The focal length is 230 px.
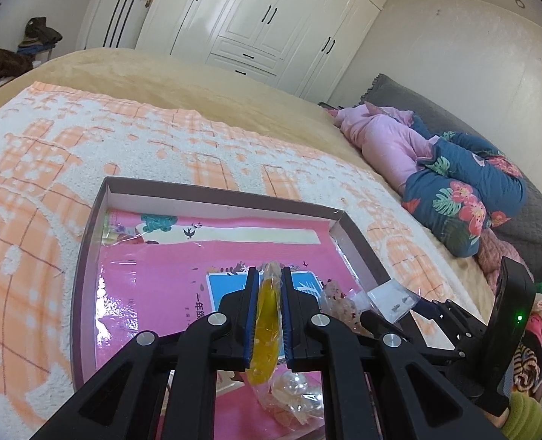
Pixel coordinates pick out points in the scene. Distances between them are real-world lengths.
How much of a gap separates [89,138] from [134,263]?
222 mm

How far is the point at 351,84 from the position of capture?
7.625 ft

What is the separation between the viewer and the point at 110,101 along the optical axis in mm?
336

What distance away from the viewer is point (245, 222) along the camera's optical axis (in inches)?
10.24

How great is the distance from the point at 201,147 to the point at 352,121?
0.947 m

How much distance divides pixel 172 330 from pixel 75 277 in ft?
0.256

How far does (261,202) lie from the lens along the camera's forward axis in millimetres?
259

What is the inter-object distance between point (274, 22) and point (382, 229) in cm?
251.1

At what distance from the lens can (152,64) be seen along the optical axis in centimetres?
72.5

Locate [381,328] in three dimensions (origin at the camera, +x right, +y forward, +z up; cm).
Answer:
(9.4, 16.6, -9.2)

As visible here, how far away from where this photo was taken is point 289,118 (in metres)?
0.835

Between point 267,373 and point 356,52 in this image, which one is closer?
point 267,373

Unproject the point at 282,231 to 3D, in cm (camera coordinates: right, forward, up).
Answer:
(1.4, 28.3, -1.4)

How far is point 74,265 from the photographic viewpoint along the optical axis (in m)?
0.133

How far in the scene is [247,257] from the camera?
8.98 inches

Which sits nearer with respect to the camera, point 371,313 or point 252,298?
point 252,298

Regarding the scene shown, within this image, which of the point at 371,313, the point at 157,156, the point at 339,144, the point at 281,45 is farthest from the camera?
the point at 281,45

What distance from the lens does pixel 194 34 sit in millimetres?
1687

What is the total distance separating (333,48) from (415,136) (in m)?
2.189

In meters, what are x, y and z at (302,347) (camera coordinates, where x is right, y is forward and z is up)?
(0.010, 0.066, -0.041)

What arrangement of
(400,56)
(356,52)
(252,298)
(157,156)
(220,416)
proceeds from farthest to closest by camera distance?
(356,52) → (400,56) → (157,156) → (220,416) → (252,298)

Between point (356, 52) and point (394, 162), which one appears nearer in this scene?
point (394, 162)

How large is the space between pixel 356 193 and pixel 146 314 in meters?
0.489
